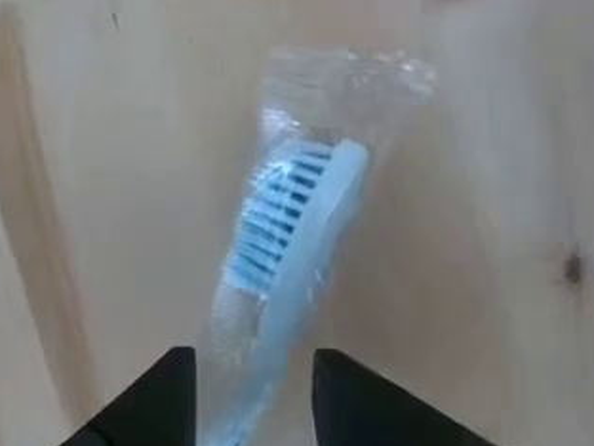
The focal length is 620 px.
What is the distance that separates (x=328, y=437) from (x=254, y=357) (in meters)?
0.024

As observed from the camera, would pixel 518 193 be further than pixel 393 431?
Yes

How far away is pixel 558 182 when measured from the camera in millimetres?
111

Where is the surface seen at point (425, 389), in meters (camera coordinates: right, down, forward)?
(0.023, 0.030, 0.115)

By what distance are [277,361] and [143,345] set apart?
2.6 centimetres

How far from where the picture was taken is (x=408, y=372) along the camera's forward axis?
0.115 m

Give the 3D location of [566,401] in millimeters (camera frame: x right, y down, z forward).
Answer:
(46, 31, 114)

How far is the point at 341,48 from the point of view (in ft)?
0.363

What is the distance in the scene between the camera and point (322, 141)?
110mm

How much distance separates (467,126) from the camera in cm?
11.1

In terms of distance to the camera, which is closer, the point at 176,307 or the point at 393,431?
the point at 393,431

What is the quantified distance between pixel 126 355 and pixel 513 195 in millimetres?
75

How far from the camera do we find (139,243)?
4.53 inches

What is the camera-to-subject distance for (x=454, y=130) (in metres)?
0.111

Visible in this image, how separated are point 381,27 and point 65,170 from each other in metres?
0.062

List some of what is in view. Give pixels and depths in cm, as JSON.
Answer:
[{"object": "wrapped blue toothbrush", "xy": [282, 248], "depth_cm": 10.8}]

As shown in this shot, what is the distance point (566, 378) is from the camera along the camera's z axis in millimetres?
113

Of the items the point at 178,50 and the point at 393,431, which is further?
the point at 178,50
